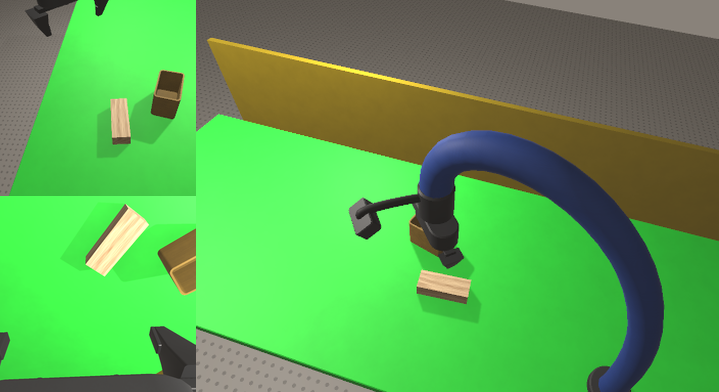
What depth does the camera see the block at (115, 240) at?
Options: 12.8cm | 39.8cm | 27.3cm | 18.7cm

39.8cm

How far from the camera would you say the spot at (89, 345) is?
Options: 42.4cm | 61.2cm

61.2cm

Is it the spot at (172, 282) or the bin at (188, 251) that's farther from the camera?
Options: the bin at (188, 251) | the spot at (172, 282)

the spot at (172, 282)

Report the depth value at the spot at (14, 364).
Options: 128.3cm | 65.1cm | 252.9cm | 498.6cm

65.1cm

